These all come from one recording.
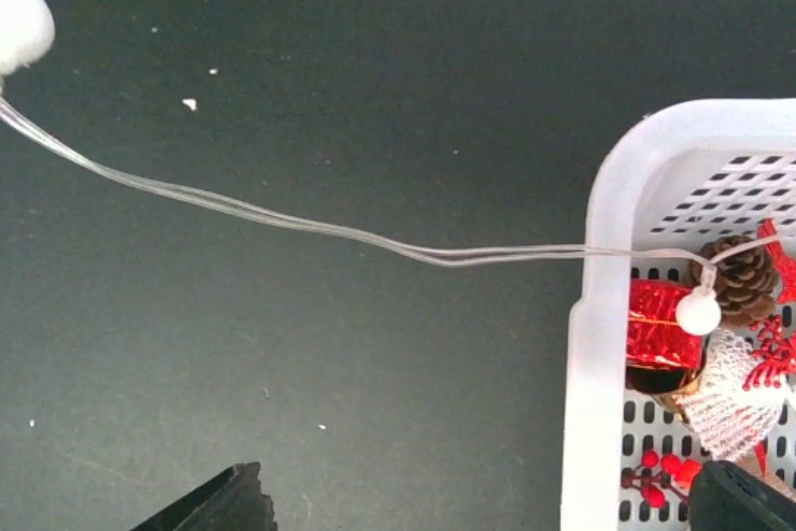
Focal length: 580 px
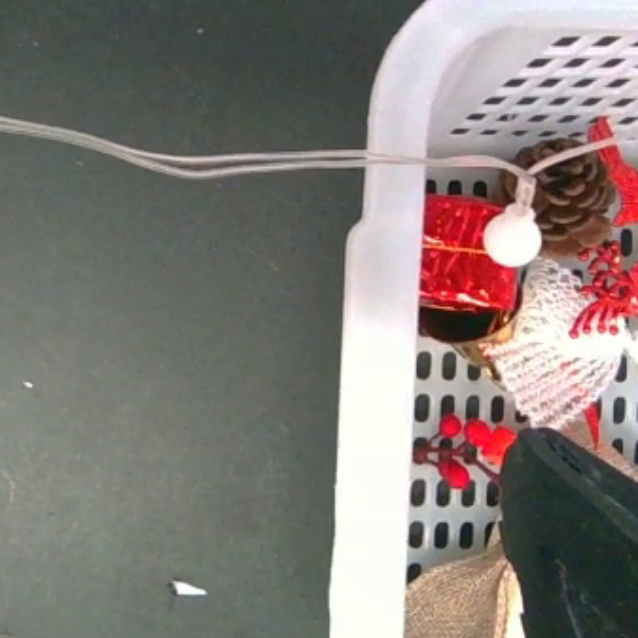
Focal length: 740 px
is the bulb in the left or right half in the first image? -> Right
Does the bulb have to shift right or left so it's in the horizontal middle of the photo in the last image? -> Left
